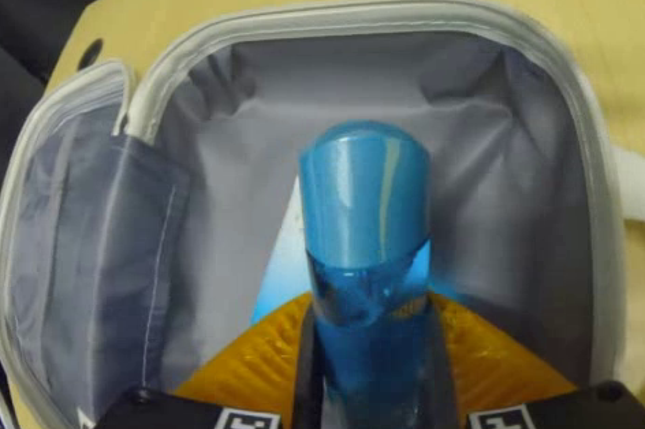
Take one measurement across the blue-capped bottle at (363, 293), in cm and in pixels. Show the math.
Actual span ~ 3.2 cm
Edge pixels: (313, 293), (427, 293)
Span in the image = 427 - 313 = 114 px
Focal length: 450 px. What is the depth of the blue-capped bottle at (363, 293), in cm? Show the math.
Depth = focal length * actual span / span in the image = 450 * 3.2 / 114 = 12.6 cm
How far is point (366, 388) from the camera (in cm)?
12.0
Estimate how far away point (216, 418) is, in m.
0.071
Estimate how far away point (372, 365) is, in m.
0.117
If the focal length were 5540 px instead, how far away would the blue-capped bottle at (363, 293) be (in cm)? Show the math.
Depth = focal length * actual span / span in the image = 5540 * 3.2 / 114 = 155.5 cm
